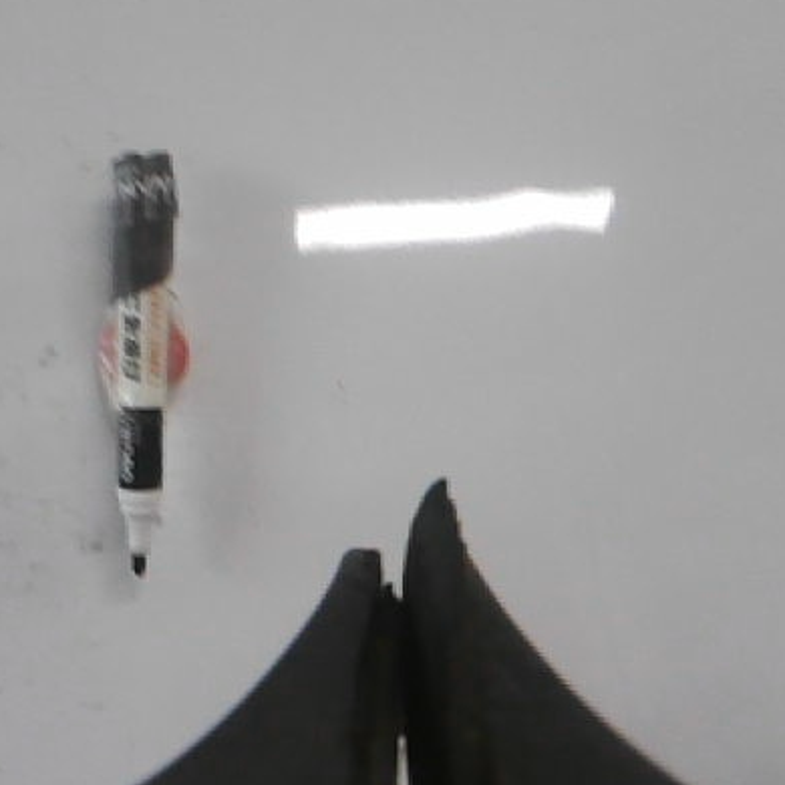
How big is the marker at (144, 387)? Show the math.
Physical span ≈ 14.0 cm
Opposite edges: (144, 155), (144, 574)
Span in pixels = 574 - 155 = 419 px
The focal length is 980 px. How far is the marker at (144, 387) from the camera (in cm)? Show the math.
Depth = focal length × physical span / span in pixels = 980 × 14.0 / 419 = 32.7 cm
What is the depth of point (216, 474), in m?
0.359
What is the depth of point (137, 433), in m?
0.327
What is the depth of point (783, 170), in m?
0.379
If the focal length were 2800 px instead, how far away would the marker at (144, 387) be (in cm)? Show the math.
Depth = focal length × physical span / span in pixels = 2800 × 14.0 / 419 = 93.6 cm
